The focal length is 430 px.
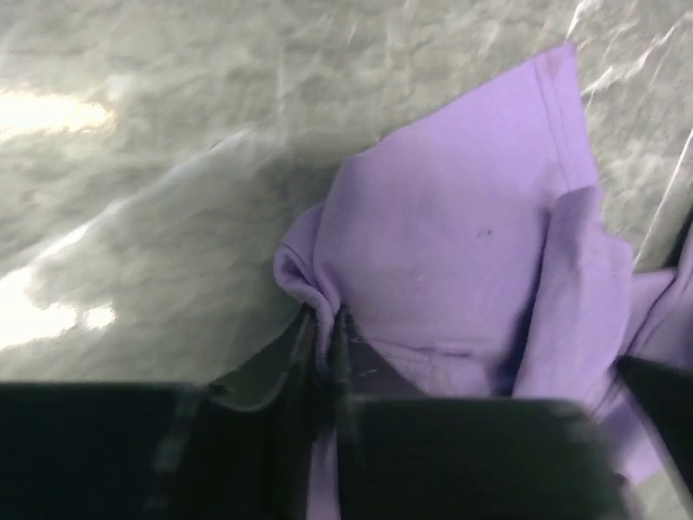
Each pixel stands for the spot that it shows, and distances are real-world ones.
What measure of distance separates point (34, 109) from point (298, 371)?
0.320 feet

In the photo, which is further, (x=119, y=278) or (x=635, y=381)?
(x=635, y=381)

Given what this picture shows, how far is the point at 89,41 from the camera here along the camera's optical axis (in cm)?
11.1

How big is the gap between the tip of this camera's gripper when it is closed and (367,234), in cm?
3.1

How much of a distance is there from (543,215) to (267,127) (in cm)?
11.9

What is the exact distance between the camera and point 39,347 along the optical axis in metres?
0.121

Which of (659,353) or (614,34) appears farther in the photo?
(659,353)

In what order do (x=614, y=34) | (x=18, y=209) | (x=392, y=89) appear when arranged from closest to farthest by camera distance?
1. (x=18, y=209)
2. (x=392, y=89)
3. (x=614, y=34)

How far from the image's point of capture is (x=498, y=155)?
17.0 centimetres

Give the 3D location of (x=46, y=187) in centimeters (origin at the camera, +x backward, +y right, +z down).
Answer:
(-11.4, -8.1, -2.0)

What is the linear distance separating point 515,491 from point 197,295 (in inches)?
4.83

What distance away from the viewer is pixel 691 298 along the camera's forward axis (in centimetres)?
23.3

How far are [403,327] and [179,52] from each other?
0.381 feet

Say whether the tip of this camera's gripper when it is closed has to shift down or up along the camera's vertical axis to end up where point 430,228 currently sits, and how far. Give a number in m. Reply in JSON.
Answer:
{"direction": "up", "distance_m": 0.031}

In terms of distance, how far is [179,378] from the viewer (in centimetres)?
13.9

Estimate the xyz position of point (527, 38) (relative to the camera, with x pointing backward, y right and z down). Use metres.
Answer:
(-0.169, 0.074, -0.090)

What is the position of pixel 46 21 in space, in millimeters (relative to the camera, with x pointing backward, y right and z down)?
(-107, -76, -62)

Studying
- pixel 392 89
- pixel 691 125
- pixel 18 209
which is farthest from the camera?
pixel 691 125

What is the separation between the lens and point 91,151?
0.383 ft

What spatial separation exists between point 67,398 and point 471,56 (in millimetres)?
170

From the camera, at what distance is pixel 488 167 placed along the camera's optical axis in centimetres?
16.8

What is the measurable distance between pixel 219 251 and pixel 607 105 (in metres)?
0.186

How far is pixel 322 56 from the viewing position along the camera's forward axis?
137 millimetres

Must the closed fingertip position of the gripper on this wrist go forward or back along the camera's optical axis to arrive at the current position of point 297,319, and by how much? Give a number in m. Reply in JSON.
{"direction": "back", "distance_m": 0.022}

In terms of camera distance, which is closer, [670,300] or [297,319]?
[297,319]

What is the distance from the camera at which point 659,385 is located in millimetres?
186

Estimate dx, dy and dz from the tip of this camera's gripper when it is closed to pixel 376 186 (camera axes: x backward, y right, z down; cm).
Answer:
(-0.1, 1.7, -4.5)
